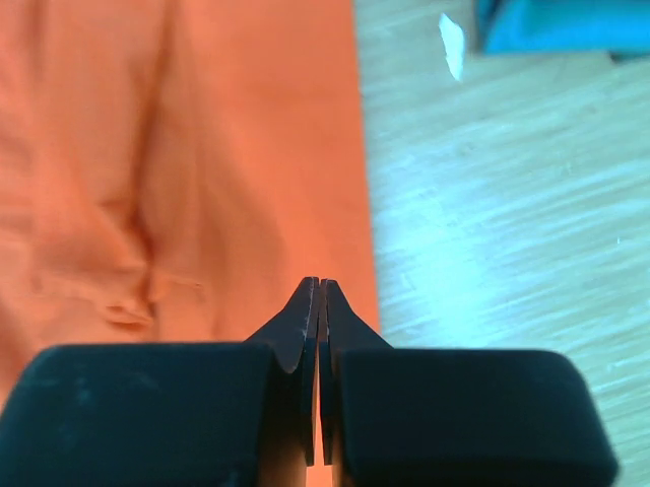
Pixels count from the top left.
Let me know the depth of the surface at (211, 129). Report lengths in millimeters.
196 mm.

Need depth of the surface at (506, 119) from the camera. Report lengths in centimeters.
21 cm.

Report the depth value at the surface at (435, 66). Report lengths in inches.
8 in.

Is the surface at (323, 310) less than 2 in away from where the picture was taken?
No.

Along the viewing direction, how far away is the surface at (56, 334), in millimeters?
207 mm.

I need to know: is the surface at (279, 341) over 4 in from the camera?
No.

